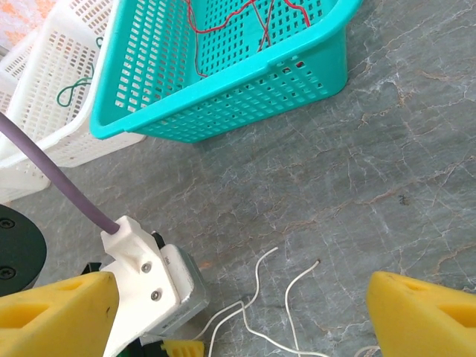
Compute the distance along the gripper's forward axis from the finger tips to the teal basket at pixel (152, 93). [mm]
About 280mm, forward only.
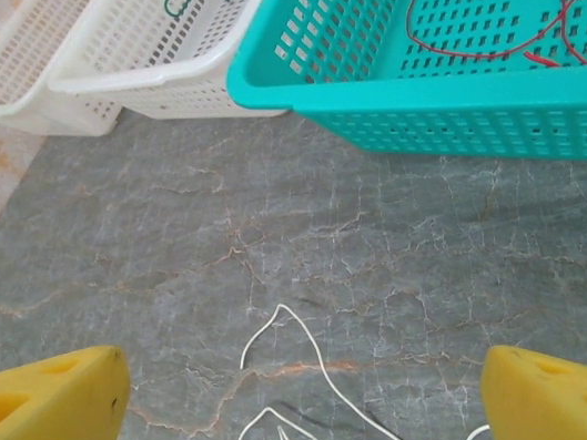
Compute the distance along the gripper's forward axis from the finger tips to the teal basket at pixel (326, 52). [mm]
About 238mm, forward only.
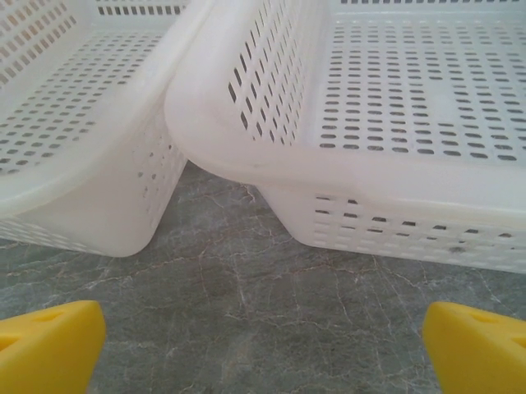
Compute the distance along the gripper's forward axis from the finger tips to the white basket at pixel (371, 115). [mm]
About 172mm, forward only.
